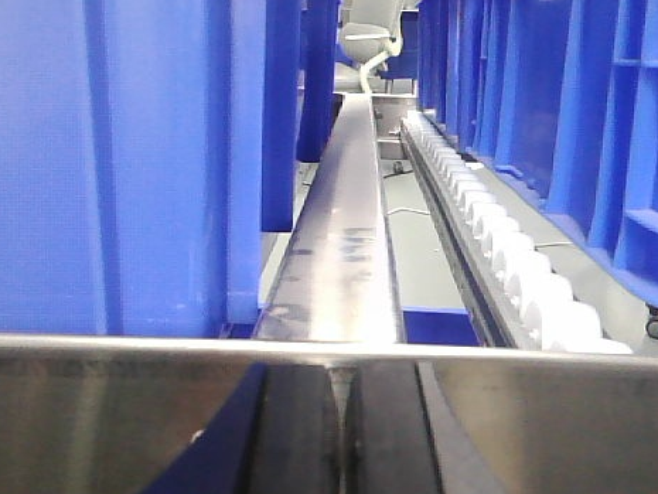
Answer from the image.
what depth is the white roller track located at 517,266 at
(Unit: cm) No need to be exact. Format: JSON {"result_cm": 37}
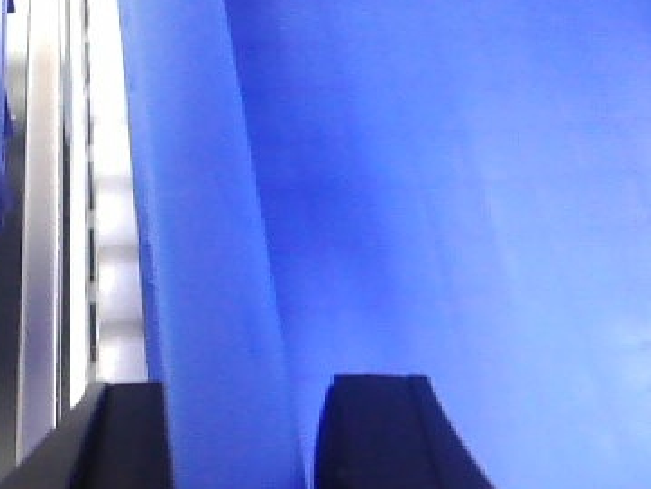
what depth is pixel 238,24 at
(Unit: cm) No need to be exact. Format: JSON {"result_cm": 35}
